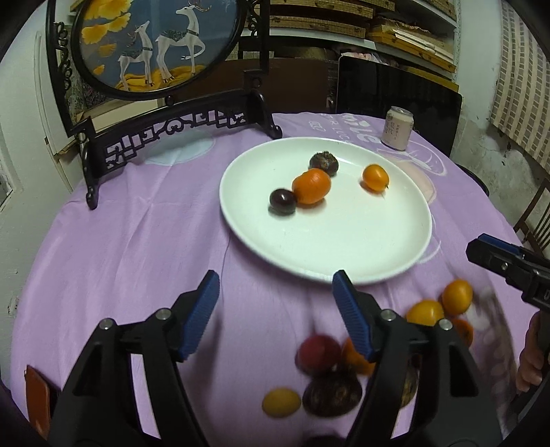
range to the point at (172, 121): 13.1 inches
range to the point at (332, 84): 36.3 inches
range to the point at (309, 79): 35.4 inches
